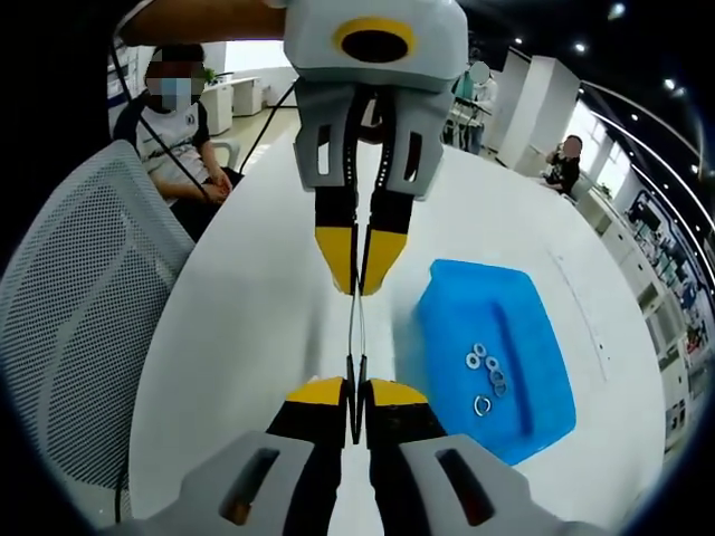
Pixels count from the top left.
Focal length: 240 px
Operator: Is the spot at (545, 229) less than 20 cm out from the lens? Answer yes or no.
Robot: No
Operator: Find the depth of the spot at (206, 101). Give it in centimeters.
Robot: It's 197.7 cm away.
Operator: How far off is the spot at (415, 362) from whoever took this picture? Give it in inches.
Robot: Roughly 7.2 in.
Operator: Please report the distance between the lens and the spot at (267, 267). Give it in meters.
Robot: Looks like 0.221 m.
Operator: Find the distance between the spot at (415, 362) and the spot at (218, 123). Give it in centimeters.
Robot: Close to 354.7 cm.
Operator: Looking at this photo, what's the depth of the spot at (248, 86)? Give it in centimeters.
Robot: It's roughly 258.7 cm from the lens.
